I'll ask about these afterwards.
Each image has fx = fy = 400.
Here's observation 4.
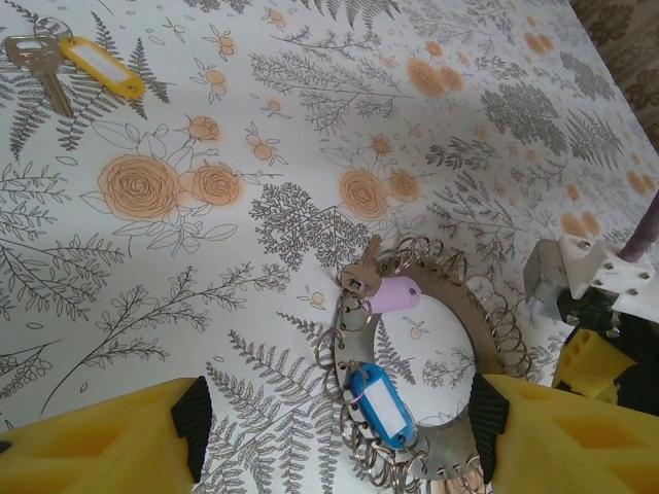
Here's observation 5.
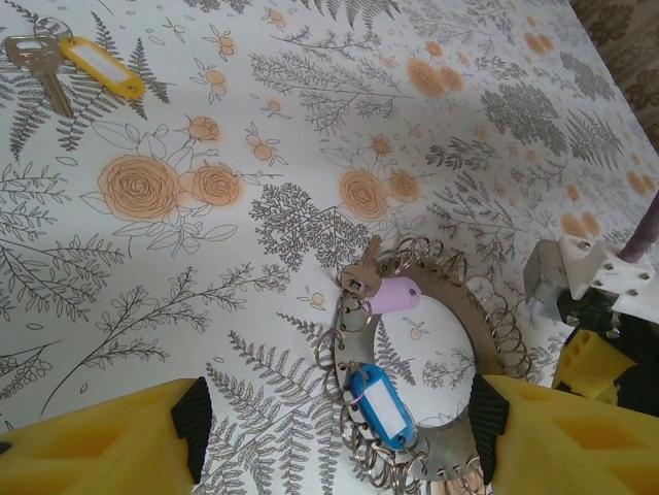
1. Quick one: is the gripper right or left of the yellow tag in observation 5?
right
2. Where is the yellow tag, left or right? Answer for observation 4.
left
